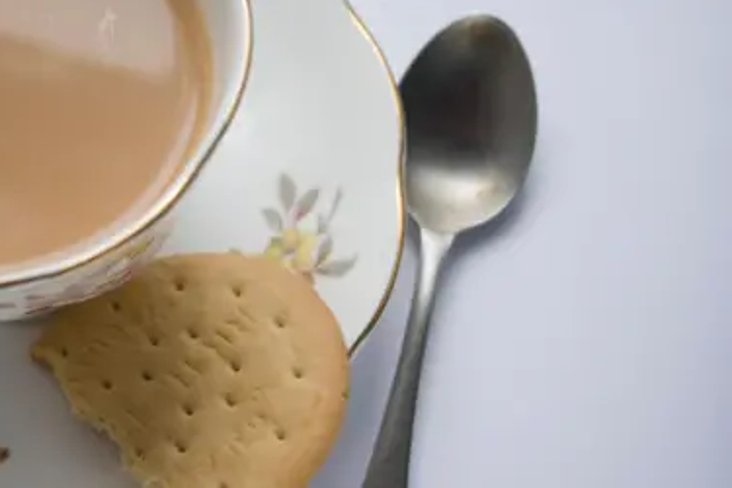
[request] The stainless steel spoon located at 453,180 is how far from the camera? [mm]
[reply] approximately 427 mm
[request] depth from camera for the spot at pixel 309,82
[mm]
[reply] approximately 415 mm
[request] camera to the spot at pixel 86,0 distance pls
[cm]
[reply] approximately 39.2 cm
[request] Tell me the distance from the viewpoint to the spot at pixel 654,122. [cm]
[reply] approximately 43.8 cm
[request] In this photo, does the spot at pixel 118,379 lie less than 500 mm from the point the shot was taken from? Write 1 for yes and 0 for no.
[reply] 1
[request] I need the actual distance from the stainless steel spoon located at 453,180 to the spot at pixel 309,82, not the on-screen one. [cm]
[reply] approximately 4.0 cm
